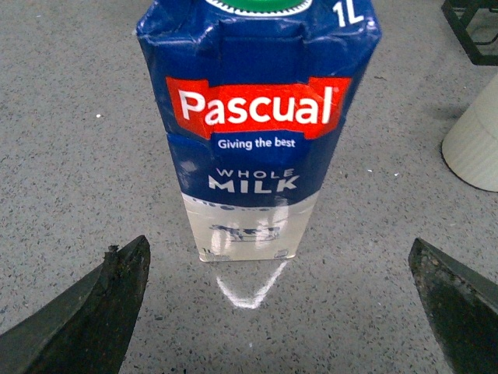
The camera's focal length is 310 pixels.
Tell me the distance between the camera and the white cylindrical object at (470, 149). 10.3 in
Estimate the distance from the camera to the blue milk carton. 3.7 in
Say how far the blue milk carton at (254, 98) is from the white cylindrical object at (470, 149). 9.9 in
